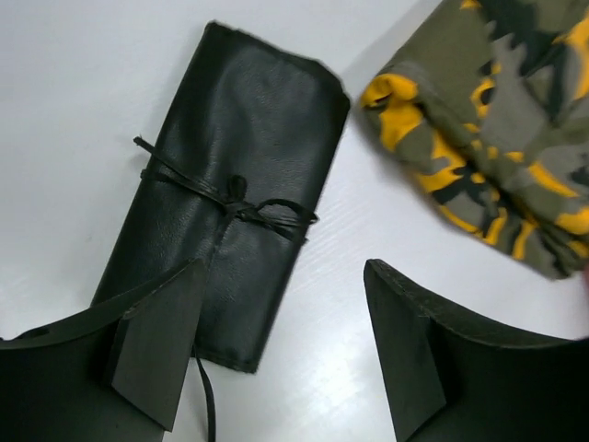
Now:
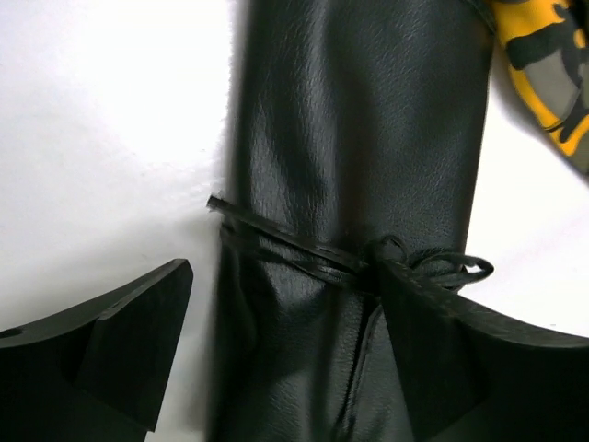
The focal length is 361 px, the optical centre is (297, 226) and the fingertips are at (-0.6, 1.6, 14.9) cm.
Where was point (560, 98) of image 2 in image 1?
[473, 215]
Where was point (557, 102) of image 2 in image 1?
[472, 218]
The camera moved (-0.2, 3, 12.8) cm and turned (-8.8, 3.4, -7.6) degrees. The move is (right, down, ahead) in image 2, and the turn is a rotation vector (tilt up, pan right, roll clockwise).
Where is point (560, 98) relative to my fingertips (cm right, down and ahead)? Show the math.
In image 1: (473, 215)
Lens distortion: small
Without the rotation = (473, 215) rotated by (8.8, -3.4, 7.6) degrees = (453, 182)
Disparity in x = 453 - 560 = -107 px
Pixels from centre = 453 - 297 = 156 px
Depth = (focal length * move right - pixels from centre * move ahead) / disparity = (361 * (-0.2) - 156 * 12.8) / (-107) = (-72.2 - 1996.8) / (-107) = -2069 / (-107) = 19.3 cm
Right of the camera ~ 14.3 cm
Down from the camera ~ -6.9 cm
Offset = (right, down, depth) - fingertips = (14.3, -6.9, 19.3) - (-0.6, 1.6, 14.9) = (14.9, -8.5, 4.4) cm
Between the fingers? no
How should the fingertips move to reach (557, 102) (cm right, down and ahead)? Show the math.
In image 1: (472, 218)
Lens distortion: small
Without the rotation = (472, 218) rotated by (8.8, -3.4, 7.6) degrees = (451, 185)
Disparity in x = 451 - 557 = -106 px
Pixels from centre = 451 - 297 = 154 px
Depth = (focal length * move right - pixels from centre * move ahead) / disparity = (361 * (-0.2) - 154 * 12.8) / (-106) = (-72.2 - 1971.2) / (-106) = -2043.4 / (-106) = 19.3 cm
Right of the camera ~ 14.1 cm
Down from the camera ~ -6.7 cm
Offset = (right, down, depth) - fingertips = (14.1, -6.7, 19.3) - (-0.6, 1.6, 14.9) = (14.7, -8.3, 4.4) cm
Between the fingers? no
